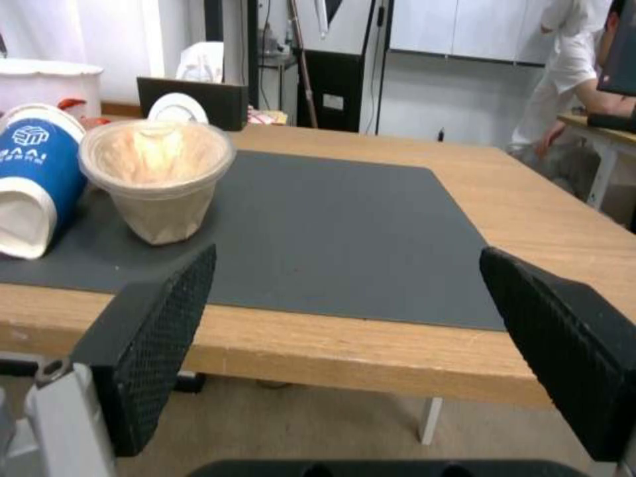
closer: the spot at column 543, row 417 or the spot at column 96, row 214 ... the spot at column 96, row 214
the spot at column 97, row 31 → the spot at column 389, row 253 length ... 80.6 centimetres
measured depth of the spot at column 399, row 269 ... 30.4 centimetres
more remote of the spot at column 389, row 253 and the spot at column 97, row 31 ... the spot at column 97, row 31
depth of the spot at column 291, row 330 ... 23.4 centimetres
